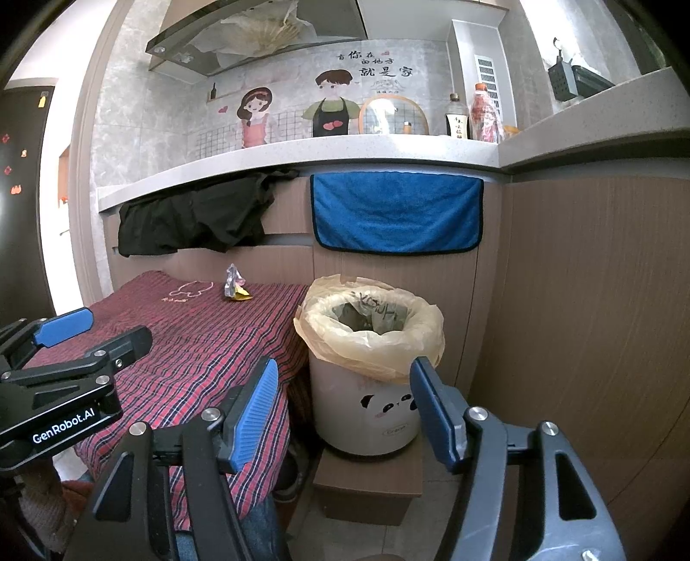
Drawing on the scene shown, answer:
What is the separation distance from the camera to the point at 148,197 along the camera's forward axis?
63.2 centimetres

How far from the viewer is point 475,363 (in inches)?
23.72

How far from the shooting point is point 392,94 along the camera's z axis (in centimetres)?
88.8

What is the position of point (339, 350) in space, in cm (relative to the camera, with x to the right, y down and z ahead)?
(-0.6, 8.0, 35.9)

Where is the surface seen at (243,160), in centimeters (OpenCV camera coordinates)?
(-23.0, -30.4, 52.8)

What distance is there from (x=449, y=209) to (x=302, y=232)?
325 mm

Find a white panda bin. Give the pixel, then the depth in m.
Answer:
(367, 406), 0.399 m

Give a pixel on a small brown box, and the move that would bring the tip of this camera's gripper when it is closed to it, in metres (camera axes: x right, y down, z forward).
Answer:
(367,488), offset (0.044, 0.332, 0.269)

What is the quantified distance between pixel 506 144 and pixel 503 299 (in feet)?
1.018

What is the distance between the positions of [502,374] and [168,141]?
165.3 cm

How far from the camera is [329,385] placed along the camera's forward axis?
0.409m

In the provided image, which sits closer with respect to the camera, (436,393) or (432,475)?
(436,393)

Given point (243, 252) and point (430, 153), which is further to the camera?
point (243, 252)

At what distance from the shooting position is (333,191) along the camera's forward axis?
20.90 inches

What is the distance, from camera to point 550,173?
11.35 inches

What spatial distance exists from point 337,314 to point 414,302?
157 mm

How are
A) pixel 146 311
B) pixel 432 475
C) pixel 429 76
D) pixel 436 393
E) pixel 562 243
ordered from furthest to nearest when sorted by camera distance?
pixel 429 76, pixel 432 475, pixel 146 311, pixel 562 243, pixel 436 393

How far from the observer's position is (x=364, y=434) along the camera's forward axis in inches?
16.66

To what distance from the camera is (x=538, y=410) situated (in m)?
0.281

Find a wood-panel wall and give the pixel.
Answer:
[582, 302]
